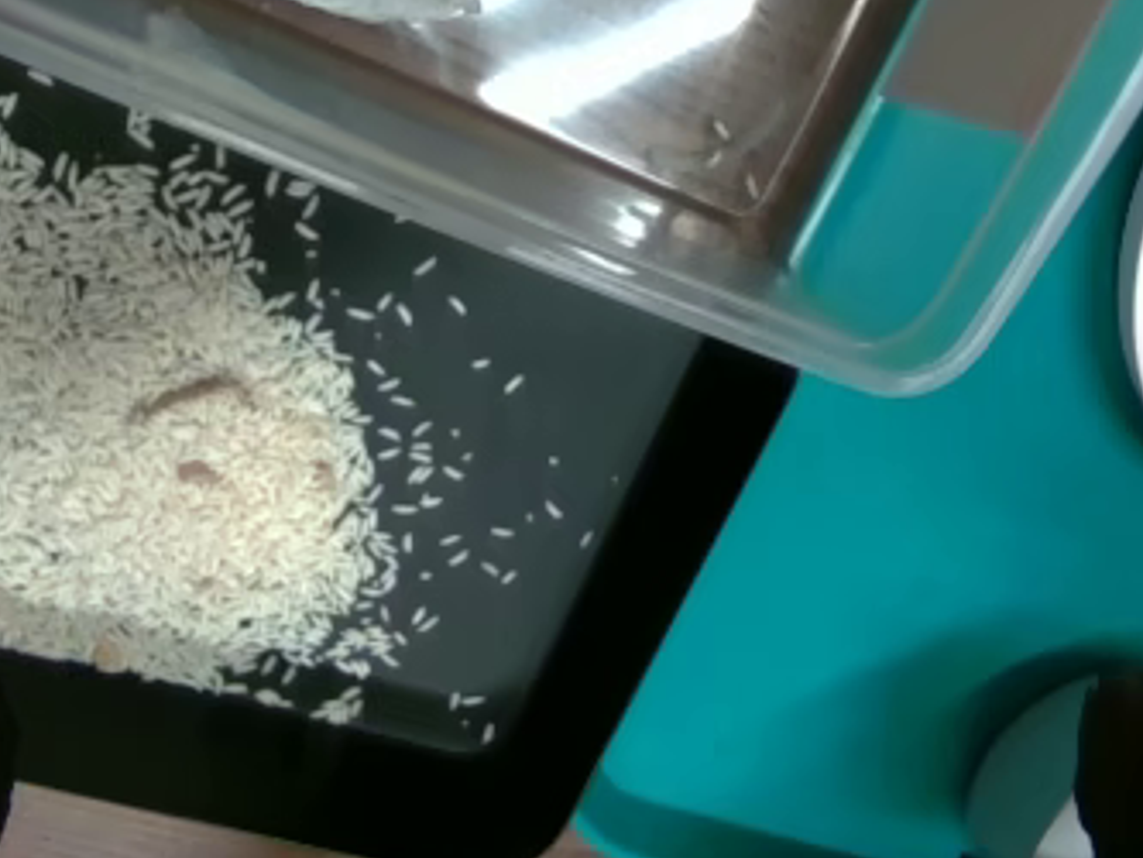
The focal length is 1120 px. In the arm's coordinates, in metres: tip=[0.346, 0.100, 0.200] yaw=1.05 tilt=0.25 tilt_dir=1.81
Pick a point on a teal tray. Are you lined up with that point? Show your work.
Teal tray: at (973, 547)
Spot straight below the gripper: (407, 223)
Offset right in the picture ≈ 0.174 m
Offset up in the picture ≈ -0.108 m
Picture right, in the arm's axes = (cos(yaw), sin(yaw)) = (cos(1.05), sin(1.05)) = (0.498, 0.867)
Picture up, in the arm's axes = (-sin(yaw), cos(yaw)) = (-0.867, 0.498)
Move = offset right * picture right + offset up * picture up = 0.174 * (0.498, 0.867) + (-0.108) * (-0.867, 0.498) = (0.180, 0.097) m
Target = tip + move = (0.346, 0.100) + (0.180, 0.097) = (0.526, 0.197) m
Distance to move = sqrt(0.180^2 + 0.097^2) = 0.204 m
Lined up (within 0.02 m)? 0.204 >= 0.02, so no
